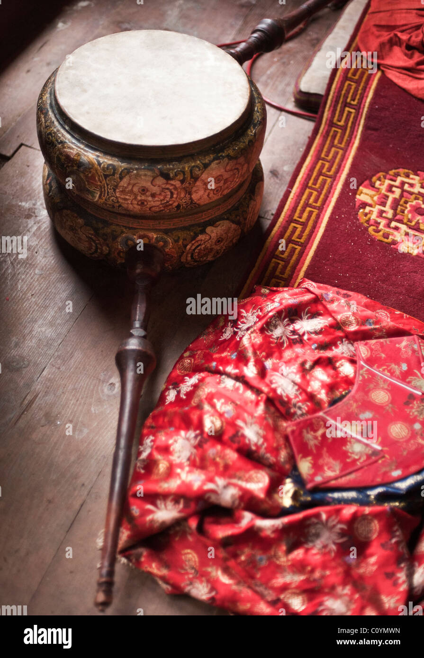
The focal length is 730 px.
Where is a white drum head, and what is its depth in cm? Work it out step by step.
Position in the image: (152, 89)
Edge pixels: (56, 84), (249, 94)
Size in pixels = √((249 - 56)² + (94 - 84)²) = 193 px
Real size ≈ 37.0 cm
Depth = focal length · real size / size in pixels = 730 · 37.0 / 193 = 139.9 cm
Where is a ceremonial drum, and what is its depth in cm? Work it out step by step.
Position in the image: (151, 148)
Edge pixels: (86, 43), (219, 254)
Size in pixels = √((219 - 86)² + (254 - 43)²) = 249 px
Real size ≈ 47.5 cm
Depth = focal length · real size / size in pixels = 730 · 47.5 / 249 = 139.3 cm
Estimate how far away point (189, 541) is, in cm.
124.7
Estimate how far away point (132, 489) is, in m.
1.274
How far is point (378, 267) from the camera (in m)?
1.680
